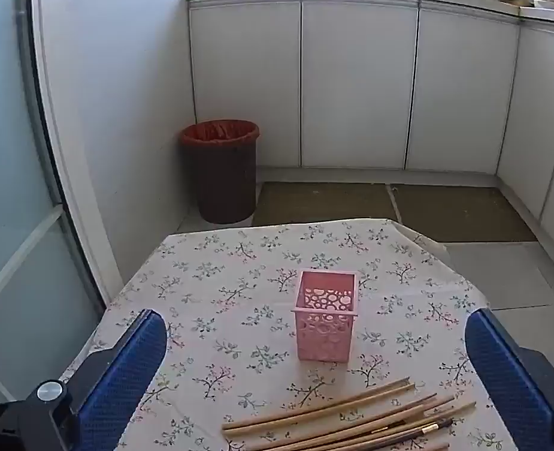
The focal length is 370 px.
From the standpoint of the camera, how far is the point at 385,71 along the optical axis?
1.15 m

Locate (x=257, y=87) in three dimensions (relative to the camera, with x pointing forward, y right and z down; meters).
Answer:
(1.241, -0.077, -0.484)

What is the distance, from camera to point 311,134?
4.331 ft

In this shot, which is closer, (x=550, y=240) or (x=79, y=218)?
(x=79, y=218)

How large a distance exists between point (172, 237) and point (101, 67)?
40.1 cm

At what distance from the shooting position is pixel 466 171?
1.32 metres

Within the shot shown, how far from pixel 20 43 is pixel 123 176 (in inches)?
20.28

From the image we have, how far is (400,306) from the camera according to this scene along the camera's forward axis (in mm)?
534

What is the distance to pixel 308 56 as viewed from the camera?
1.16 metres

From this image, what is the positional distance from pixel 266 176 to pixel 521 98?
102.0 centimetres

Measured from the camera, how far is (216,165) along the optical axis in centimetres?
111.4

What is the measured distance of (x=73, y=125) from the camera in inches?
18.35

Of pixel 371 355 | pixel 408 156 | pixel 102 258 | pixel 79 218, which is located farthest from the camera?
pixel 408 156

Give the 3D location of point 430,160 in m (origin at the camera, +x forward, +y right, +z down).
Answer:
(1.320, 0.587, -0.250)

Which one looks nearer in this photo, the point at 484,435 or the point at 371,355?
the point at 484,435

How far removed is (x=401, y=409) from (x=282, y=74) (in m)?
1.11

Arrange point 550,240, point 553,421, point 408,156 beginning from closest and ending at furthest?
1. point 553,421
2. point 550,240
3. point 408,156

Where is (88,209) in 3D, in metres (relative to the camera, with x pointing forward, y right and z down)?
(0.527, -0.296, -0.022)

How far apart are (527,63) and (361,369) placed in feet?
3.87

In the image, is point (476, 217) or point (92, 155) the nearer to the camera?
point (92, 155)

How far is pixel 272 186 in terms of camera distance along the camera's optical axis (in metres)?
1.45

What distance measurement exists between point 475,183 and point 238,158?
0.96 m

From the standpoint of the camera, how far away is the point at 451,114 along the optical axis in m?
1.20
